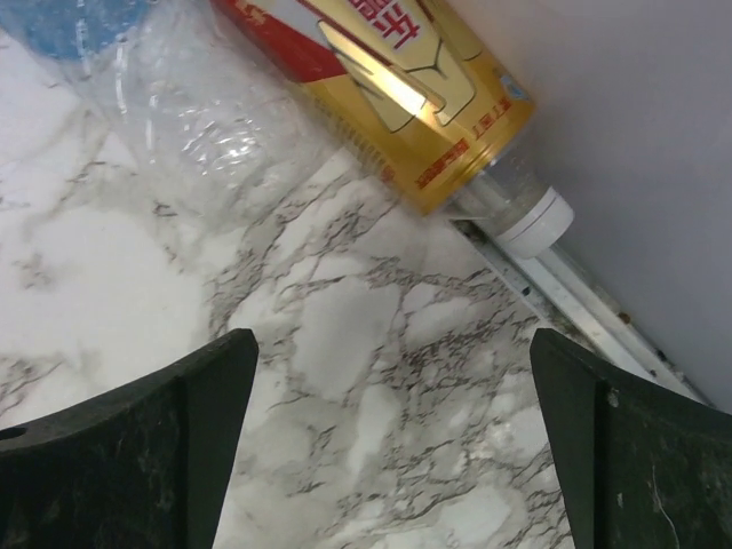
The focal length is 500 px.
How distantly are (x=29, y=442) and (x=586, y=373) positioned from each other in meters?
0.098

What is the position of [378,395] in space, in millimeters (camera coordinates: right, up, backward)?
(6, -54, -223)

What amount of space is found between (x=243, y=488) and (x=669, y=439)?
0.192 meters

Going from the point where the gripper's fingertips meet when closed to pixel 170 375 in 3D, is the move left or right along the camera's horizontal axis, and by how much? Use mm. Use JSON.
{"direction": "left", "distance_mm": 49}

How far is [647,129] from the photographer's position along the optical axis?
15.4 centimetres

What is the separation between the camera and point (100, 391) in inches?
8.68

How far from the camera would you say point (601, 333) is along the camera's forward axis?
0.239 m

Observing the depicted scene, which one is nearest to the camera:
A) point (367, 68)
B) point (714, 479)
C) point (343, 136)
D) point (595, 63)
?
point (714, 479)

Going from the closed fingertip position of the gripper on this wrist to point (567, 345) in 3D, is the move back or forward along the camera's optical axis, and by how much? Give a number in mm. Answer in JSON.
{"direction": "back", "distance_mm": 28}

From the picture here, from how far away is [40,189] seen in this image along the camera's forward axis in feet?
0.744

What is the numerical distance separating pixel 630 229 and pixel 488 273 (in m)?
0.064

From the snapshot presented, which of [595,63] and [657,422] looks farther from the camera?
[595,63]

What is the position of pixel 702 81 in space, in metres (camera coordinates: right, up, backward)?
(0.091, 0.052, -0.125)

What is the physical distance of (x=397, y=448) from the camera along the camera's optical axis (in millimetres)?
222

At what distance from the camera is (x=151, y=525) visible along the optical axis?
9.4 centimetres

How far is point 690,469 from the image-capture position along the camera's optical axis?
6.2 centimetres

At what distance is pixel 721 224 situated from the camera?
0.157 metres

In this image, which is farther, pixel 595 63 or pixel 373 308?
pixel 373 308

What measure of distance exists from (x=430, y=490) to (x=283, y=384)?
8.1cm

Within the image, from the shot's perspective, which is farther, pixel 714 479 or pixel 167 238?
pixel 167 238

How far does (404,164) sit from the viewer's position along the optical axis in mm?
188

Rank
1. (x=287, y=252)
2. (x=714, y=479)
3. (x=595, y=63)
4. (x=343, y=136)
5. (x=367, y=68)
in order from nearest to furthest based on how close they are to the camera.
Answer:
(x=714, y=479), (x=595, y=63), (x=367, y=68), (x=343, y=136), (x=287, y=252)

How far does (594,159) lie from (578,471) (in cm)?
12.8

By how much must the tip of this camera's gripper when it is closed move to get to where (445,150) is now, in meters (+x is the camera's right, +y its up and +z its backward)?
(0.022, 0.064, -0.030)

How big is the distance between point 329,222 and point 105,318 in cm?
10.4

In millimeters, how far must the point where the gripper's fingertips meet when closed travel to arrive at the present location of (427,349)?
81

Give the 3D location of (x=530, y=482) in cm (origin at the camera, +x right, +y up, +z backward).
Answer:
(7.6, -9.6, -22.2)
